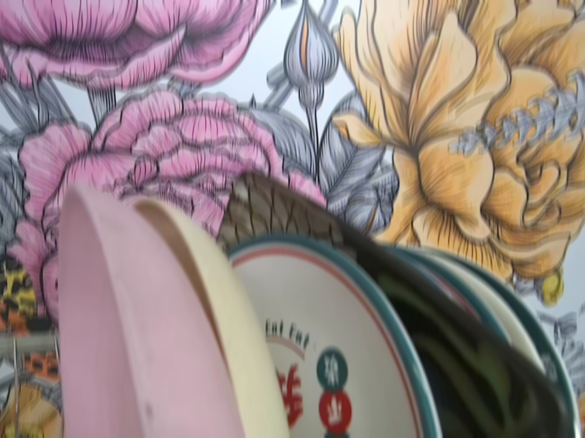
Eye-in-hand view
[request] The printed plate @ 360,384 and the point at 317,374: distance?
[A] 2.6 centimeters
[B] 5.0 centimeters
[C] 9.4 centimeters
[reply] A
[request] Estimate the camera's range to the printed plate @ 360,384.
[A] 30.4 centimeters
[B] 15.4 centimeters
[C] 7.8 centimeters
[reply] B
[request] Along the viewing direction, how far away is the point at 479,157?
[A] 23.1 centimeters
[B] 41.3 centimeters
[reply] B
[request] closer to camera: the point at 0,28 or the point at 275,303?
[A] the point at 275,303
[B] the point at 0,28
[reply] A
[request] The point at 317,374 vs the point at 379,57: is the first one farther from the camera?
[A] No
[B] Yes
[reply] A
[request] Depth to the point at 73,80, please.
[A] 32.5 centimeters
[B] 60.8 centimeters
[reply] A
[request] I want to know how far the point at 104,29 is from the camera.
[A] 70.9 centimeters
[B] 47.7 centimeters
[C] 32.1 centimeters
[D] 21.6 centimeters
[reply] C
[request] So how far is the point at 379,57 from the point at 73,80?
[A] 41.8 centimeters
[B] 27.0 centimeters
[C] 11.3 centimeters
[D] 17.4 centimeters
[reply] B
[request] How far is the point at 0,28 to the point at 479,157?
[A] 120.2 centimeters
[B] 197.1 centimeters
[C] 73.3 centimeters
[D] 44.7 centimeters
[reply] D
